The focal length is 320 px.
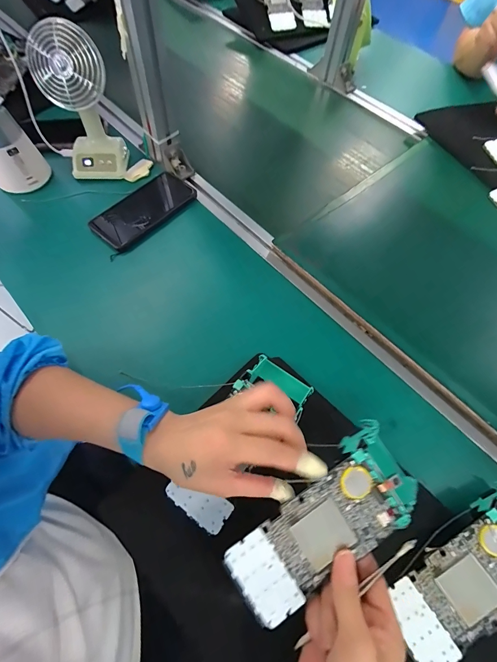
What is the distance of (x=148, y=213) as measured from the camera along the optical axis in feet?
2.208

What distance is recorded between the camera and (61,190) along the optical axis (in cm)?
52.7

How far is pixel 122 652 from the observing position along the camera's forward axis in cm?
34.9

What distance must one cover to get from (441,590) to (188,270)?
50.2 centimetres

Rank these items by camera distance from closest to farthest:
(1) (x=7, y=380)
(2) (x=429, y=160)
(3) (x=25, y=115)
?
1. (1) (x=7, y=380)
2. (2) (x=429, y=160)
3. (3) (x=25, y=115)

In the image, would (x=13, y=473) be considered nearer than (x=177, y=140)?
Yes

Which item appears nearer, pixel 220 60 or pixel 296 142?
pixel 296 142

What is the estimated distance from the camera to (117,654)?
0.340 m

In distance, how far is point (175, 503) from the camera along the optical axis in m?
0.315

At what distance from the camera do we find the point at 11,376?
0.923 ft

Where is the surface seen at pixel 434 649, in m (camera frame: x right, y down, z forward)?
(0.158, 0.270, 0.271)

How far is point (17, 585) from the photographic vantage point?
0.258 m

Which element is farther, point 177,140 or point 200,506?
point 177,140

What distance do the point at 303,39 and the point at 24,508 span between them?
1.117 metres

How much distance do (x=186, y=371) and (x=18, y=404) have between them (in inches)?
12.65

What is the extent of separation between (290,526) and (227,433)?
3.50 inches

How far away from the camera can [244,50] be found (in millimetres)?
835

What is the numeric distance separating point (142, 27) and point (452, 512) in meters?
0.668

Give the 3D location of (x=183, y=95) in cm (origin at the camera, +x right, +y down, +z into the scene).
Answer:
(-10.7, -38.6, 52.4)

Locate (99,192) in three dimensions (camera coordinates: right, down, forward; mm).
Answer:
(-243, -226, 522)

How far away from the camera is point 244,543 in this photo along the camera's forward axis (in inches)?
9.60

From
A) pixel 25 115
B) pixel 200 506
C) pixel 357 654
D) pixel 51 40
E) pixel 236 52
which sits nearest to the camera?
pixel 357 654

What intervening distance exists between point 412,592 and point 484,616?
57 mm
